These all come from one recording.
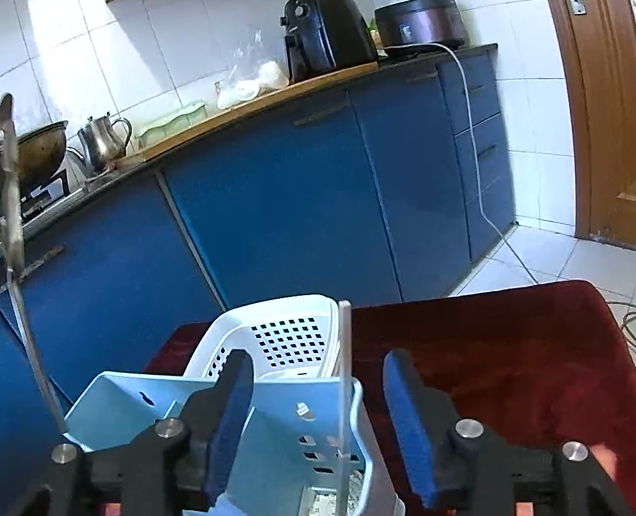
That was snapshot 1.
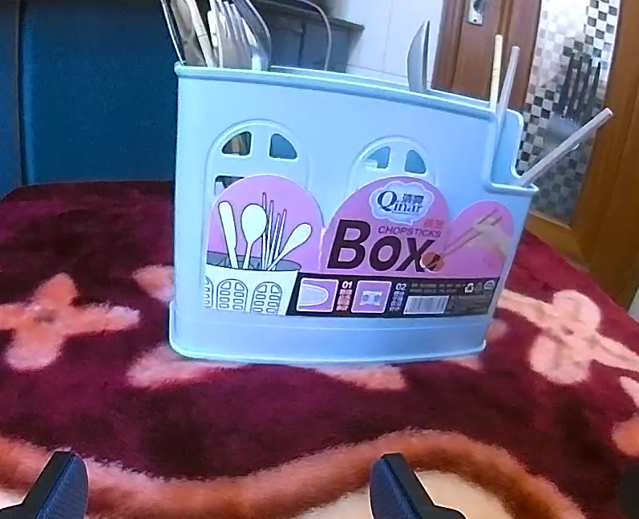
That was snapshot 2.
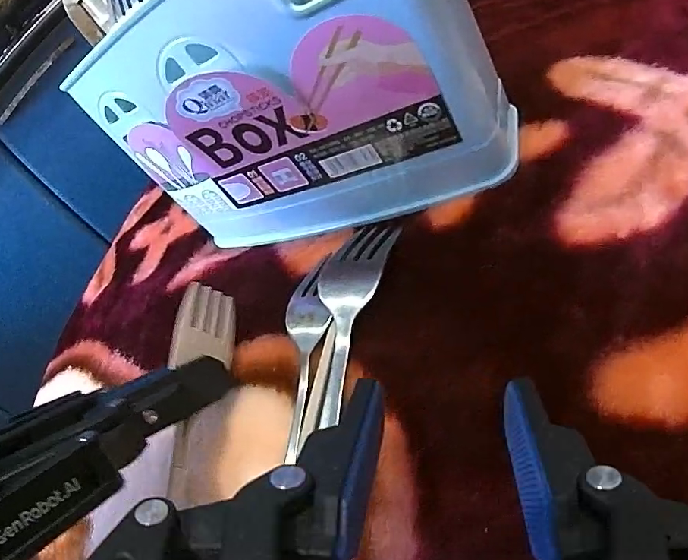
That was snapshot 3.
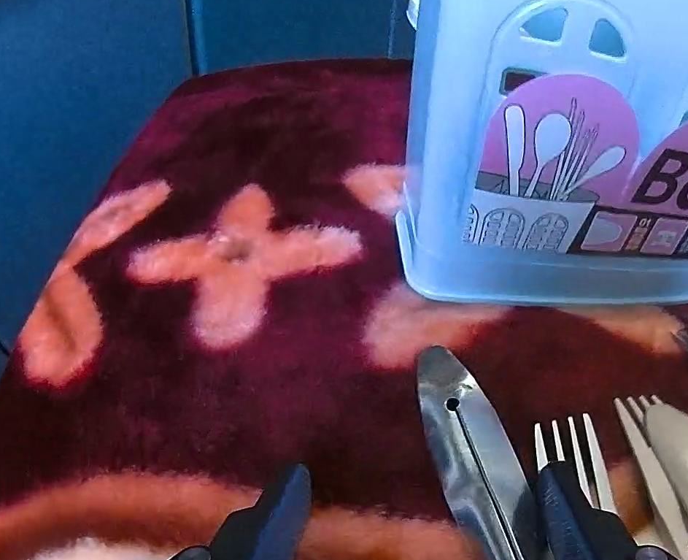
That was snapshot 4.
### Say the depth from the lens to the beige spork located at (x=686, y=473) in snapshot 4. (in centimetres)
9.9 cm

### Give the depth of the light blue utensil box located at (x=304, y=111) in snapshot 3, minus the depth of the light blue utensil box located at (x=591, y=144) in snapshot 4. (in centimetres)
5.7 cm

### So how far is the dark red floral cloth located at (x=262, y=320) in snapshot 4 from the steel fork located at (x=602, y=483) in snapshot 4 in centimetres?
12.9 cm

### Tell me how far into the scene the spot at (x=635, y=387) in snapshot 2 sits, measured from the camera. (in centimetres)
27.4 cm

